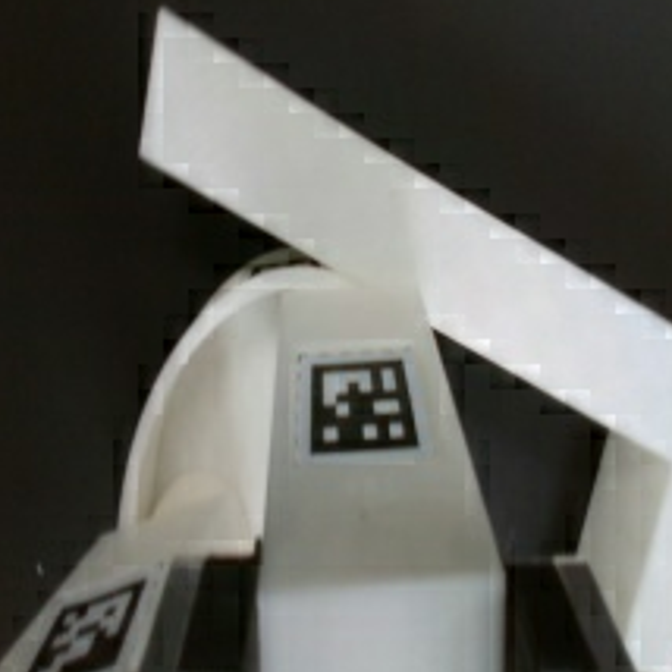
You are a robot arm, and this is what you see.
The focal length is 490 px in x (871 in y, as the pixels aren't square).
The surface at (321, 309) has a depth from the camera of 125 mm.
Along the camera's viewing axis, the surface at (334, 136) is 126 mm out.
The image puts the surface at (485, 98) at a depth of 154 mm.
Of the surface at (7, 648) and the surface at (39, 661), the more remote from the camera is the surface at (7, 648).
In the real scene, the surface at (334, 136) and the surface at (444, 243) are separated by 33 mm, point to point.
